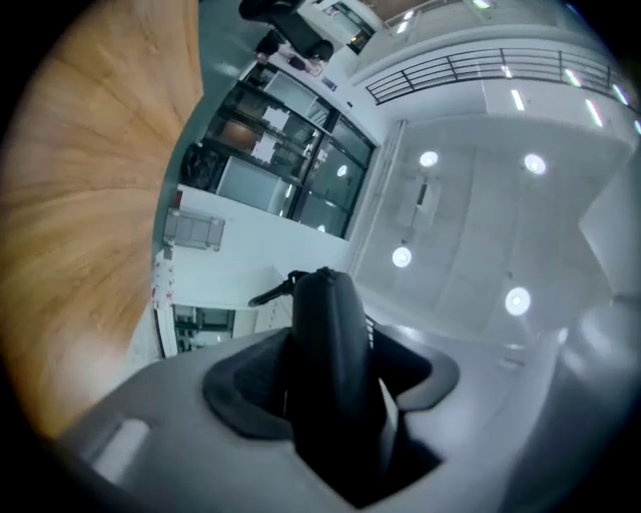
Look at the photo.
Query: quick q: pixel (231, 172) under 2 m from the cam? (Y/N)
Result: N
Query: Tell me the distance between the camera and pixel (414, 229).
Result: 4.11 m
Query: How far does the camera sit from pixel (251, 235)?
Result: 2.82 m
